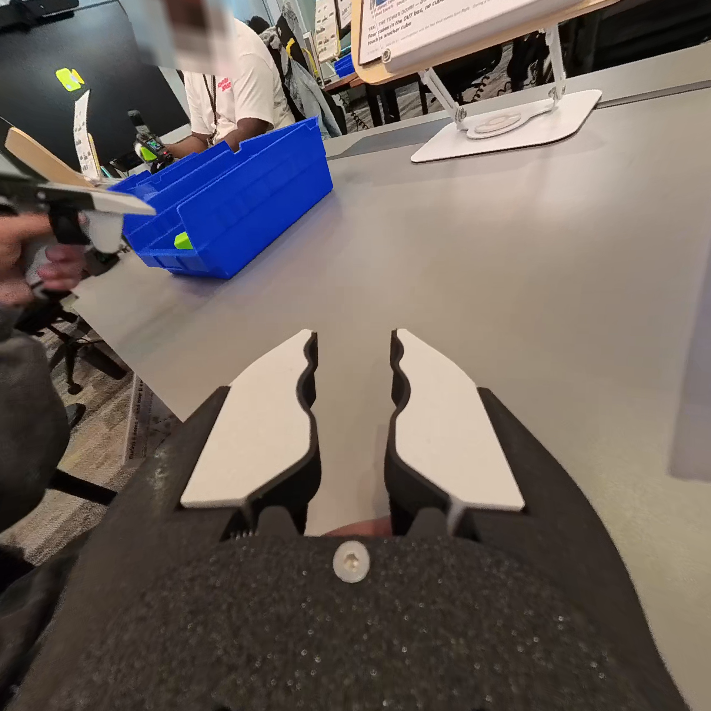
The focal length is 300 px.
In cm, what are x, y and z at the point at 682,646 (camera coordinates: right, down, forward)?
(10.3, 9.1, 9.4)

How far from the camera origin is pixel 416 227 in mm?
334

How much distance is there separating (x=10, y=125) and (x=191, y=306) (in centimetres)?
399.7

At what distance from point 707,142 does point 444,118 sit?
0.452 metres

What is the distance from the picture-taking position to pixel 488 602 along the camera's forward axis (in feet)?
0.147

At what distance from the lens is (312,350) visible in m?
0.121

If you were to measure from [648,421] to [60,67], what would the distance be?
4476 mm

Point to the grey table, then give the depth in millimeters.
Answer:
(481, 250), 265 millimeters

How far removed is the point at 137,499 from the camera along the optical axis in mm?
62

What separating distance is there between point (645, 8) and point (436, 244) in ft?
5.682

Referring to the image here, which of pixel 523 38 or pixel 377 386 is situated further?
pixel 523 38

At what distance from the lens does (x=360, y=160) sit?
59.2 centimetres

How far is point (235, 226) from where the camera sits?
400 mm

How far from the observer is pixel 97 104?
2.832 metres

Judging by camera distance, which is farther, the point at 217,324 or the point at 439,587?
the point at 217,324

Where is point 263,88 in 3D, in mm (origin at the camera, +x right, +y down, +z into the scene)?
(-354, -1026, 1147)

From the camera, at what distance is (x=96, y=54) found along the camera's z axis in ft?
9.017

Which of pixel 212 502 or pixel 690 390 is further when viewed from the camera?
pixel 690 390
